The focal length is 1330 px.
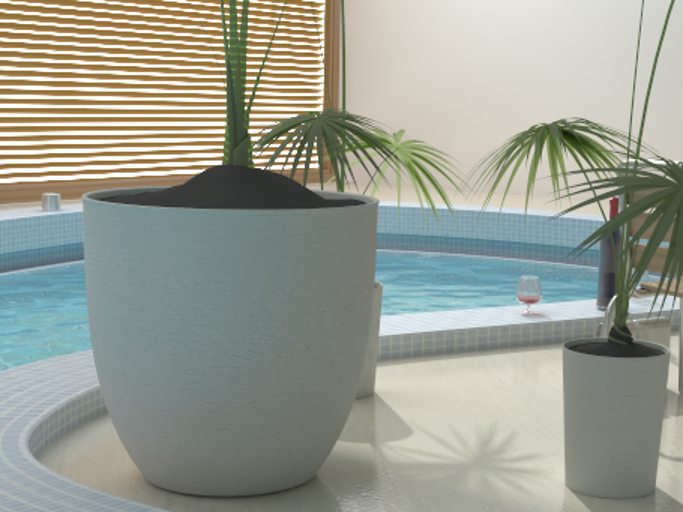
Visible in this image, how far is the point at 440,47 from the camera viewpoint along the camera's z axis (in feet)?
40.6

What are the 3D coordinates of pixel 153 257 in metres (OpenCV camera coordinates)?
(-0.38, 0.00, 2.76)

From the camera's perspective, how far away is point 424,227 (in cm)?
964

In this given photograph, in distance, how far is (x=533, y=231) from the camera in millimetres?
9245

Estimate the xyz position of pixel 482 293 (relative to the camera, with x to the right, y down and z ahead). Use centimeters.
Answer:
(83, 22, 775)

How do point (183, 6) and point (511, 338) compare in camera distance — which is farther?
point (183, 6)

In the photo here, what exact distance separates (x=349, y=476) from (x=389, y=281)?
5.09 meters

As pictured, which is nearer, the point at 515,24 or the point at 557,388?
the point at 557,388

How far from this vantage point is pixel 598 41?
11.4 metres

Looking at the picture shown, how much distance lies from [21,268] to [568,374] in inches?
236

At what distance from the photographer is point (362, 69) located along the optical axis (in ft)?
42.4

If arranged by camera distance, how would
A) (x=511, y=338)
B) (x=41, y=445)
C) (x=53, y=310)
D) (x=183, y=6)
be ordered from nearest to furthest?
(x=41, y=445)
(x=511, y=338)
(x=53, y=310)
(x=183, y=6)

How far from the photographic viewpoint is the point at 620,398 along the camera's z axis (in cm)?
290

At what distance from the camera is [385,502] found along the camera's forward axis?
2.91 meters

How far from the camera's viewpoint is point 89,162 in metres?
10.9

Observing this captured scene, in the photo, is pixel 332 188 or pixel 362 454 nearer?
pixel 362 454

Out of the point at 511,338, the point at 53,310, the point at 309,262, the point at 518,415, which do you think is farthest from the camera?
the point at 53,310

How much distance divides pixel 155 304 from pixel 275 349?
0.26 meters

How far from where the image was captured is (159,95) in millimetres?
11521

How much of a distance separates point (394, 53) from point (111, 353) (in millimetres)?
10075

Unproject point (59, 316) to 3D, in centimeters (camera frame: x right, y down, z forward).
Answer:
(-139, 30, 675)

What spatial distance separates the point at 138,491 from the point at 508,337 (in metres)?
2.04

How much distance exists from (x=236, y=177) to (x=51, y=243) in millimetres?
5794
